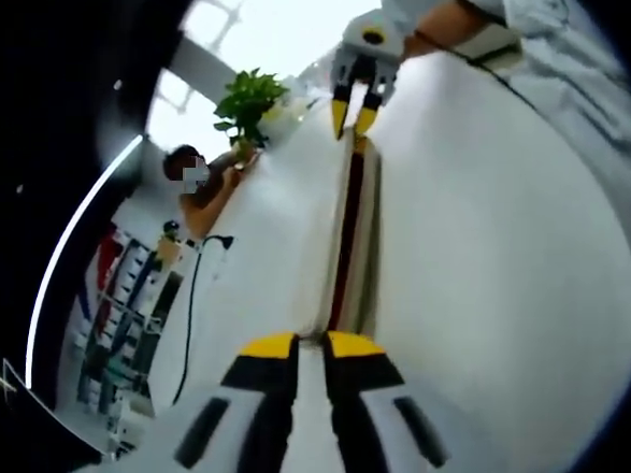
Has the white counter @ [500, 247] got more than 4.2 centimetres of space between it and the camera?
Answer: yes
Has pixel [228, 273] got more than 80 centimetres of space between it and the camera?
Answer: no
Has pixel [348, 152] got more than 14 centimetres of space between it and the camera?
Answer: yes
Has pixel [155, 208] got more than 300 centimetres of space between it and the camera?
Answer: yes
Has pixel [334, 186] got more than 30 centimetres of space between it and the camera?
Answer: no
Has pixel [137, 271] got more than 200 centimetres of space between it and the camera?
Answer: yes
